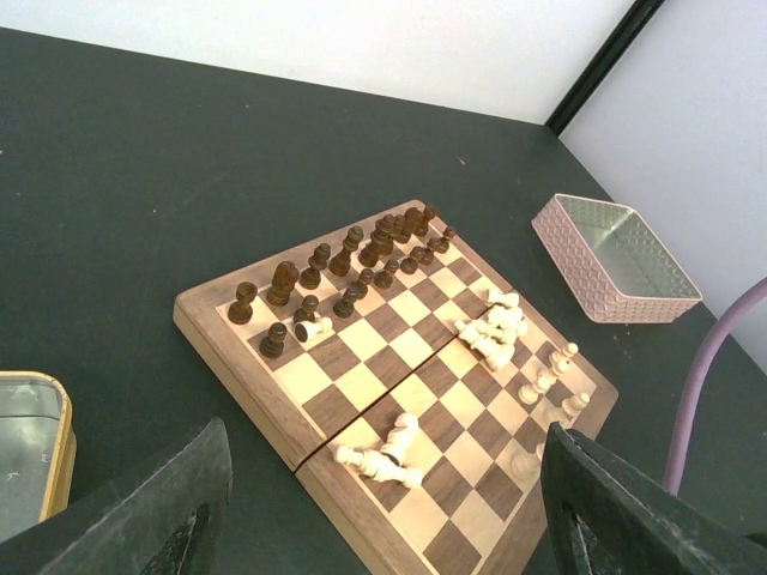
Q: Does the dark brown chessmen seen at column 241, row 310 lie on the left-hand or right-hand side of the gripper?
A: Left.
Q: From the wrist camera, does the small cream pawn seen at column 563, row 353 show up left or right of the gripper?
A: Right.
Q: What distance is the dark brown chessmen seen at column 241, row 310 from the camera at?
A: Approximately 32.3 cm.
Q: how far ahead along the gripper direction is the small cream pawn seen at column 563, row 353
A: Approximately 29.1 cm.
Q: Along the line the hand is pointing, how far ahead of the fingertips does the square wooden chessboard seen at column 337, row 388 lie?
A: Approximately 19.5 cm.
Q: Identify whether the square wooden chessboard is left or right of the gripper in the image.
A: Left.
